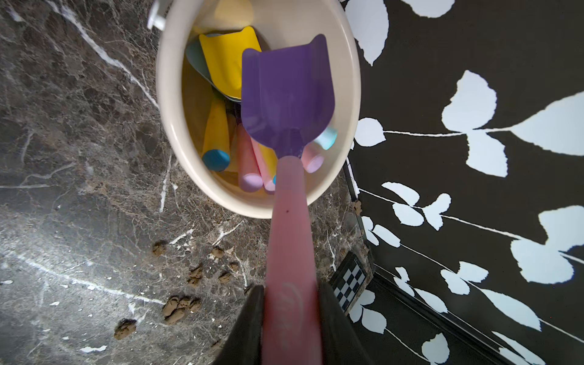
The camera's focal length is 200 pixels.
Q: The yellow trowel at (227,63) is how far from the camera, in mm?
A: approximately 247 mm
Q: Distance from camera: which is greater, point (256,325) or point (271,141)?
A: point (271,141)
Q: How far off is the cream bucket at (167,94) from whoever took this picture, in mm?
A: approximately 137 mm
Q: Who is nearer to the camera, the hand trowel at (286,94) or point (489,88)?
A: the hand trowel at (286,94)
